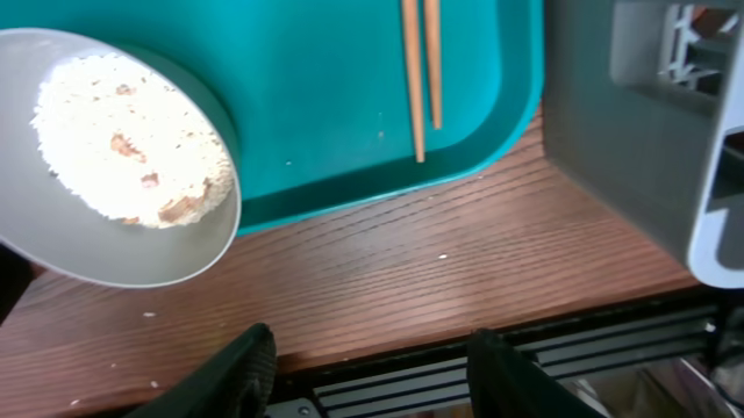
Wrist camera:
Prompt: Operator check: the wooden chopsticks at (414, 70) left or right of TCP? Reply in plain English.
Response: Hmm, right.

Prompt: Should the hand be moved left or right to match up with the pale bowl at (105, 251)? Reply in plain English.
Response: That's left.

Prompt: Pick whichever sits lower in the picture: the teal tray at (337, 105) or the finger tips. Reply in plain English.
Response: The finger tips are lower in the picture.

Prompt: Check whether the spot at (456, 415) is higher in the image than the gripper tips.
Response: No.

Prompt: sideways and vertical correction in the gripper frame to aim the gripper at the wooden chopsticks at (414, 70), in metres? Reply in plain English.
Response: It's 0.020 m right and 0.053 m up.

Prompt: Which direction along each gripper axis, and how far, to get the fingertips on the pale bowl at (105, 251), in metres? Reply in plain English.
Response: Shift 0.141 m left, 0.034 m down and 0.097 m forward.

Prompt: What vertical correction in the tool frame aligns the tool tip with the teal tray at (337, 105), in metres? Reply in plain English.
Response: Looks like 0.036 m up.

